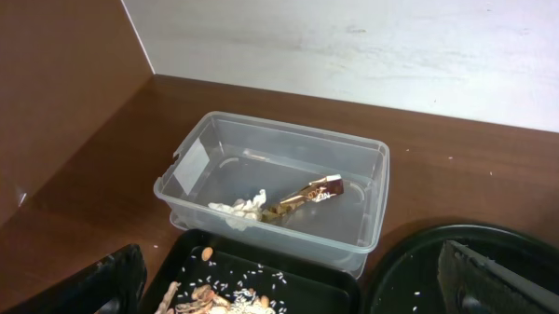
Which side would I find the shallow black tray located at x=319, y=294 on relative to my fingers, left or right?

right

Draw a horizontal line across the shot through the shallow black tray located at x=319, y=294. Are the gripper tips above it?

yes

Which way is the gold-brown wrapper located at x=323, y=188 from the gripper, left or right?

right

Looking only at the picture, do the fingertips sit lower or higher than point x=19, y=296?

higher

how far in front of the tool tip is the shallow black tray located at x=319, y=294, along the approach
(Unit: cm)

21.8 cm

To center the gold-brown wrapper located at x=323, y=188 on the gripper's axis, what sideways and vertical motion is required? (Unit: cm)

4.9 cm right, 20.1 cm down

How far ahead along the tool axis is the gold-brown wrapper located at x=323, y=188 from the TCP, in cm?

35.2 cm

